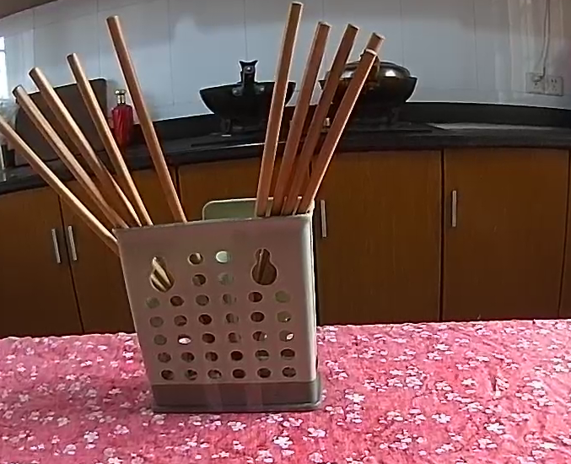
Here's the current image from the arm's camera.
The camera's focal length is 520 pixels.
pixel (324, 436) depth from viewpoint = 0.33 m.
pixel (354, 217) depth estimate = 1.48 m.
pixel (452, 461)–pixel (324, 436) distance = 0.09 m.
depth excess of pixel (442, 3) over pixel (427, 148) = 0.43 m.
